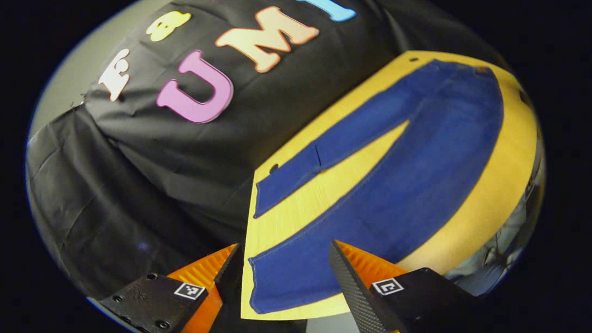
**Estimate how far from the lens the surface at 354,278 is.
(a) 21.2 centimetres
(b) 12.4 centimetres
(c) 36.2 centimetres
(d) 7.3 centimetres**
d

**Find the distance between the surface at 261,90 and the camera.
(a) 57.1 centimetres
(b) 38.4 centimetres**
a

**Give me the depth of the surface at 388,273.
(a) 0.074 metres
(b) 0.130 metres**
a

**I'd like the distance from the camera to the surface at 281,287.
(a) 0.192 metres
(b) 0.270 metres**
b

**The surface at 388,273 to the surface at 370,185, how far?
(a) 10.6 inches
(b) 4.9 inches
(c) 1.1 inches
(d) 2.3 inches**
a

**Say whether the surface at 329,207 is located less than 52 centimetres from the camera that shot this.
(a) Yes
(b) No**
a

